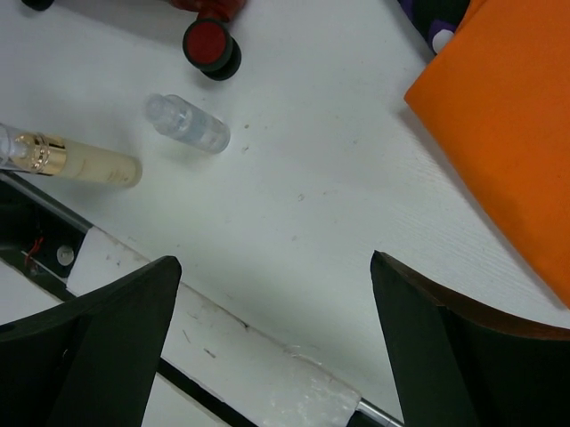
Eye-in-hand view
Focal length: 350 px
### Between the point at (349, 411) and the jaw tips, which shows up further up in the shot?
the jaw tips

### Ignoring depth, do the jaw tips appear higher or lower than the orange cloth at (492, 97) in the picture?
lower

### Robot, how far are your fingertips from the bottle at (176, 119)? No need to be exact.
about 24 centimetres

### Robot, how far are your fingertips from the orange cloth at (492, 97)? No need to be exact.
about 26 centimetres

